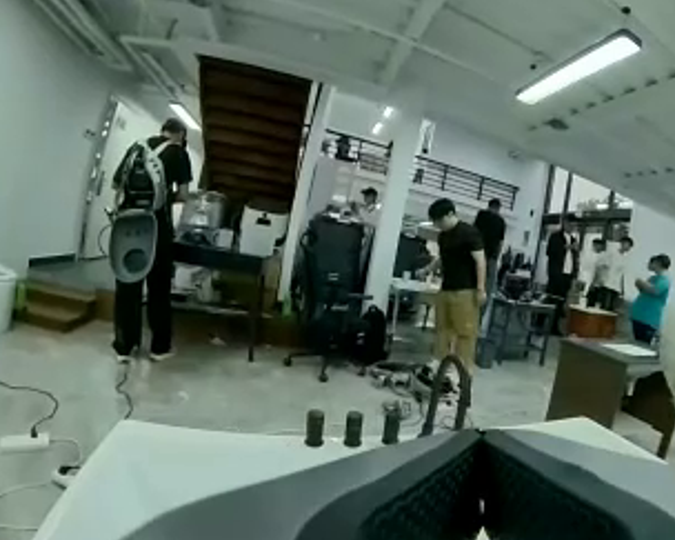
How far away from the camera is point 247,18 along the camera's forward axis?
8.930ft

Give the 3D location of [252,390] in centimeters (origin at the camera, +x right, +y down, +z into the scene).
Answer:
(-58.9, 77.6, 228.0)

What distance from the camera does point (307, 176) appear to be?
3.487m

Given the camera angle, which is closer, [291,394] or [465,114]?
[291,394]

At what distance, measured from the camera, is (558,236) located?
11.406 feet

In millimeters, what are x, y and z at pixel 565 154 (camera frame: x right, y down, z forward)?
(2656, -1466, 3281)

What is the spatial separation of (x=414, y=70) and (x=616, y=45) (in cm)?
199.0

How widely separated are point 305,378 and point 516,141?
10.659ft

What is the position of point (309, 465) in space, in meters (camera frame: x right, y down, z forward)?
(-0.092, 0.463, 0.780)

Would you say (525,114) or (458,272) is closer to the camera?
(458,272)

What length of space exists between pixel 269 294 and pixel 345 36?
7.885 feet

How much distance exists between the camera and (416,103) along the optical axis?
10.244 feet

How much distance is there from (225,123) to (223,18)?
1.372 metres

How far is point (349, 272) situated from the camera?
3.535m

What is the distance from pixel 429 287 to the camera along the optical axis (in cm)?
307.5

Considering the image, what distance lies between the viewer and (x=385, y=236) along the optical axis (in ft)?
10.529

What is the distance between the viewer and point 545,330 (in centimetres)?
330.2

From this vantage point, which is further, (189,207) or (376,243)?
(189,207)

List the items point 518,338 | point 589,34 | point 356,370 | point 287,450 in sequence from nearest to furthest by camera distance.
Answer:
point 287,450 → point 589,34 → point 356,370 → point 518,338

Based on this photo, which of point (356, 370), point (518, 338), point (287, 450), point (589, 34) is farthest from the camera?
point (518, 338)

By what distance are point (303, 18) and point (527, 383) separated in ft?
12.502

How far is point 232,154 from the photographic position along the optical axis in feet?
14.494

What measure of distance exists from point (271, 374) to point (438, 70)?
9.737 ft
